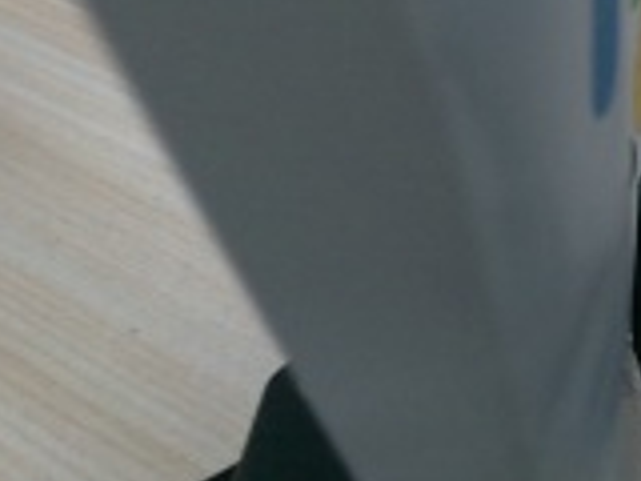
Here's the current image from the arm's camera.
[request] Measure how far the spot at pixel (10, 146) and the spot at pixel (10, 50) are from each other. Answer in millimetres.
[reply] 31 mm
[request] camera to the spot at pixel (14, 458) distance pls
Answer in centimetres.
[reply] 15.5 cm
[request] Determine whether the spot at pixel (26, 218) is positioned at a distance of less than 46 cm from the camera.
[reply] Yes
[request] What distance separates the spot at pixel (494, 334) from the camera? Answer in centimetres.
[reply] 5.1 cm
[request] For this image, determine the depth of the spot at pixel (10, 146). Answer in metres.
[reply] 0.196 m
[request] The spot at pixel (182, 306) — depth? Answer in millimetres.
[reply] 166 mm
